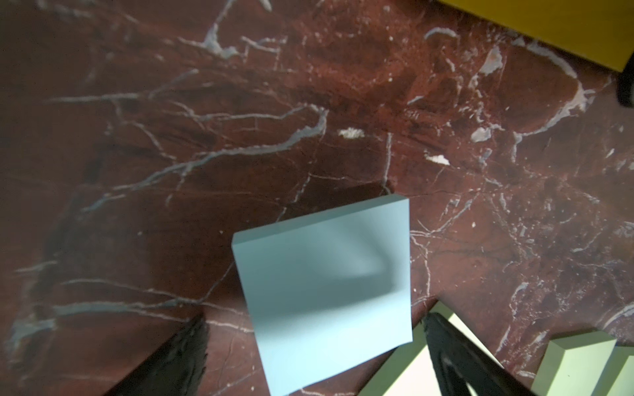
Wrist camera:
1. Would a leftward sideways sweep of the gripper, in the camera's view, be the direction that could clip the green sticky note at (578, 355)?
no
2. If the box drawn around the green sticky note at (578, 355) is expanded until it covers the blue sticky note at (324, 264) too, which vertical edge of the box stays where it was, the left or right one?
right
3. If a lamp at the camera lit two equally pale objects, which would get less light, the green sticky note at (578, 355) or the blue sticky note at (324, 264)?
the green sticky note
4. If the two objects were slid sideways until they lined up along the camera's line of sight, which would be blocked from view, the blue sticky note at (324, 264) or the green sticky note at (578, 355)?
the green sticky note
